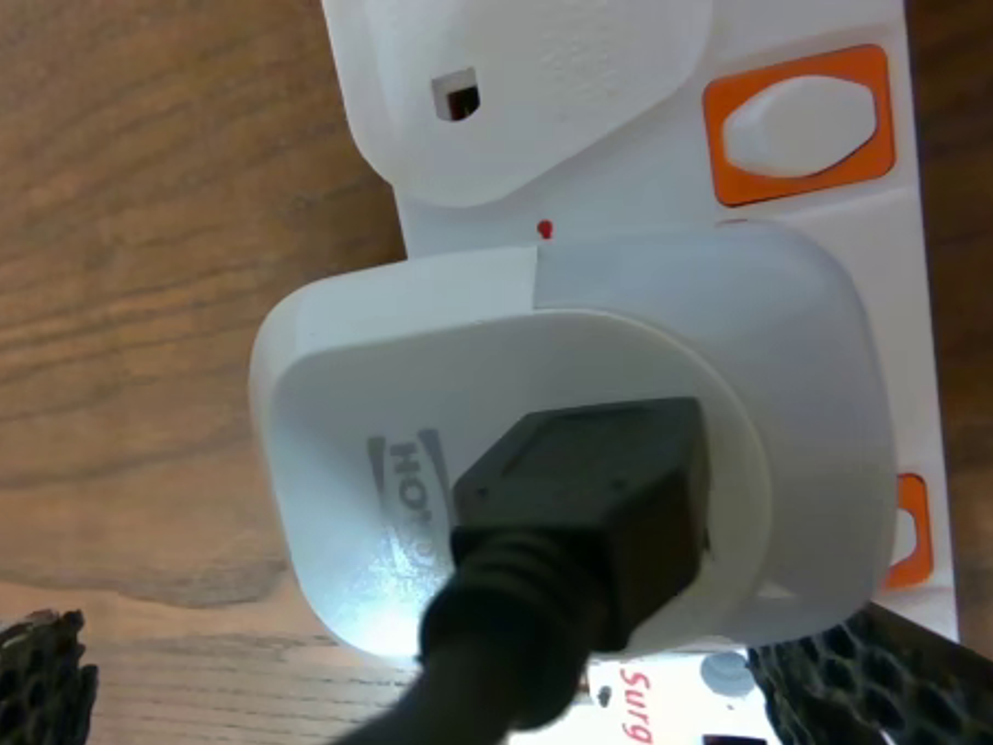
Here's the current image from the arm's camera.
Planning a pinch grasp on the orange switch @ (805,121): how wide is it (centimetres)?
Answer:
2.1 centimetres
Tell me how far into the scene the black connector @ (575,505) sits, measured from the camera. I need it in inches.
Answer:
1.7 inches
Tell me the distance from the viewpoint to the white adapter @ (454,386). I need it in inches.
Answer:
2.8 inches
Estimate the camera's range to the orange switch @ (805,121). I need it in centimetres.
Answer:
8.4 centimetres
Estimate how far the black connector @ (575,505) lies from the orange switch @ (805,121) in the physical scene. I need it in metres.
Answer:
0.069 metres
